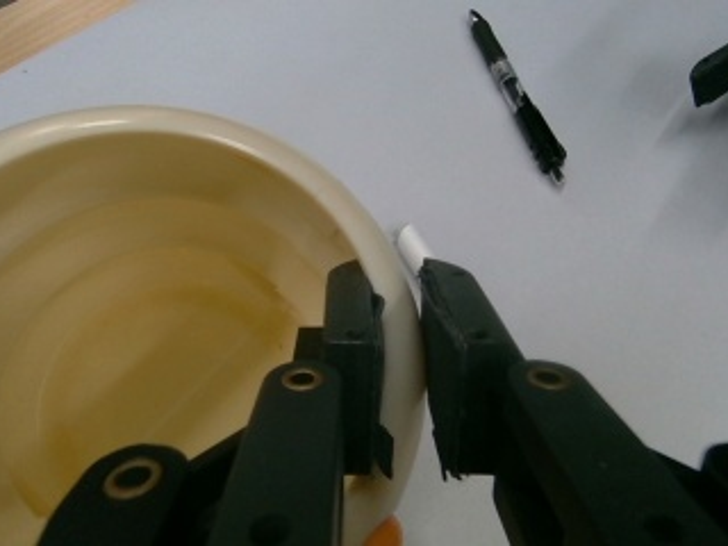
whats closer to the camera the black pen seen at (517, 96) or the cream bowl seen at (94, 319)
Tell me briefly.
The cream bowl, I think.
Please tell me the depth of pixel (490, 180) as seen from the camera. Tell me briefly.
It's about 26.6 centimetres away.
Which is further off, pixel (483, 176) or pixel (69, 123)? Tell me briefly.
Pixel (483, 176) is farther.
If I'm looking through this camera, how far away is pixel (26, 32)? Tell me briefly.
I'd estimate 33.8 centimetres.
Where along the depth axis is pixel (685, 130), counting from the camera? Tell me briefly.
29.3 centimetres from the camera.
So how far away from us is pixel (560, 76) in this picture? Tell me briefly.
About 31.2 centimetres from the camera.
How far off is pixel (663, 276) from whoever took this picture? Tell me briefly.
It's about 24.2 centimetres away.
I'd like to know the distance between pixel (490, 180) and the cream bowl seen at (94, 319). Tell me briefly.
Around 20.1 centimetres.
